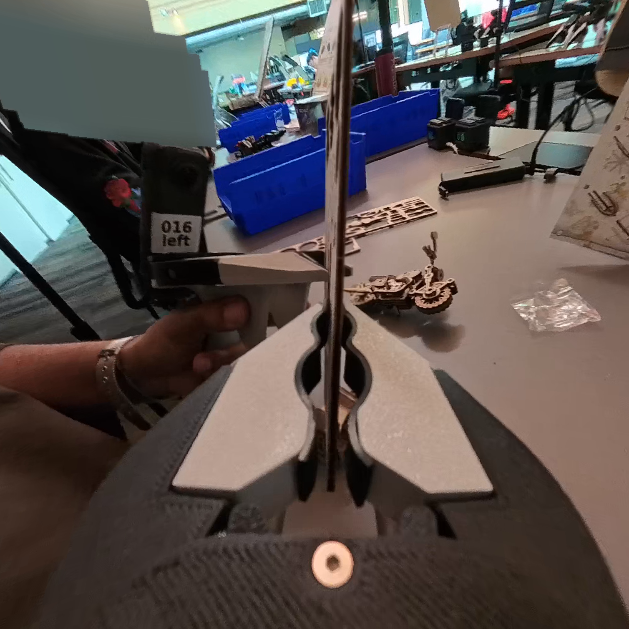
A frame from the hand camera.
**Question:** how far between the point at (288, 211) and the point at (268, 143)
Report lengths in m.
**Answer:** 0.578

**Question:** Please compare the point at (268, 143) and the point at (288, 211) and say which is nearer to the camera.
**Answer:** point at (288, 211)

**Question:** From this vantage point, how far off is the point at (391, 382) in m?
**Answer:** 0.087

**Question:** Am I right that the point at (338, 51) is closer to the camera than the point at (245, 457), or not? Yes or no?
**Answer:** No.

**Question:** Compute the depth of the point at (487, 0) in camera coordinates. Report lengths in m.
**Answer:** 4.556

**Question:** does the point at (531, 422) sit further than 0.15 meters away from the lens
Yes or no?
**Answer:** Yes.

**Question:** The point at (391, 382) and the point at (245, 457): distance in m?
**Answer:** 0.041

